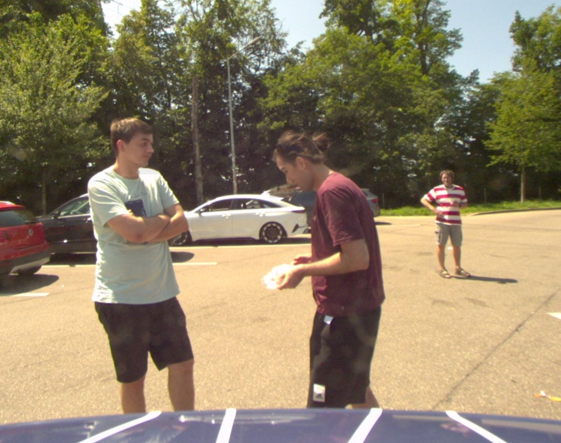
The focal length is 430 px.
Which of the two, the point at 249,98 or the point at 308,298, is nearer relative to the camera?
the point at 308,298

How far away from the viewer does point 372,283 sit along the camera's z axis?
6.31 ft

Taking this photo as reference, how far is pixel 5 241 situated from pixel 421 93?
93.5 feet

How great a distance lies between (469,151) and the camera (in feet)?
130

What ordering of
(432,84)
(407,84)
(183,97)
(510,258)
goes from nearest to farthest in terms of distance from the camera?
(510,258), (183,97), (407,84), (432,84)

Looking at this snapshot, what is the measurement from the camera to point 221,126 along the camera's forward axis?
28.5m

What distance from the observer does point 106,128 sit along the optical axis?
73.2ft

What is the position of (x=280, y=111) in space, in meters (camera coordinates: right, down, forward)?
(-0.13, -6.81, 26.25)

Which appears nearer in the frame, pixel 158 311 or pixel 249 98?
pixel 158 311

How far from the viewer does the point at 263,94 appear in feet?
96.4

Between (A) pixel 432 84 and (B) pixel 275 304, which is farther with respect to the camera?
(A) pixel 432 84

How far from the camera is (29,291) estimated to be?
712 cm

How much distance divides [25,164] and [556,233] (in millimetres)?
19010

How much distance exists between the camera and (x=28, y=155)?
15.7 metres

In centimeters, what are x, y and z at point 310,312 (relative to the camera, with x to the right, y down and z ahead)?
(11, 38, 186)

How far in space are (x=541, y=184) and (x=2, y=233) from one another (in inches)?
1643

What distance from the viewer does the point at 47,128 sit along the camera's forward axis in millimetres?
14277

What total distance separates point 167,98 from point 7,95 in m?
12.4

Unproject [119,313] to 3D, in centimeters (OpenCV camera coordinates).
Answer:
(-79, 44, 204)

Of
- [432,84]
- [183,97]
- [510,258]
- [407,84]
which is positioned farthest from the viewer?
[432,84]

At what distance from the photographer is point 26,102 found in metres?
15.5

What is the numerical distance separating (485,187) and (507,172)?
310 centimetres

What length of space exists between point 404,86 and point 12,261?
30.8 metres
